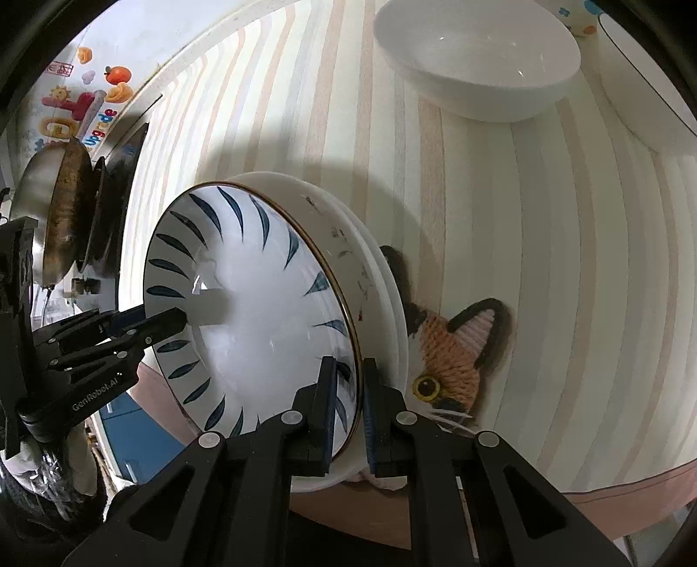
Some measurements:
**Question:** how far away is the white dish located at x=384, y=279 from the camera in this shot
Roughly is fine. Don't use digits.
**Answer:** eleven centimetres

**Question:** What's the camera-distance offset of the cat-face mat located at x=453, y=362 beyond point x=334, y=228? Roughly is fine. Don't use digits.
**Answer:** two centimetres

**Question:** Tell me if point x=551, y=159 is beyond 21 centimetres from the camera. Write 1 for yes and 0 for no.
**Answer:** 0

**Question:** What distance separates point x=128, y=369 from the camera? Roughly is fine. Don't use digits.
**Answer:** ten centimetres

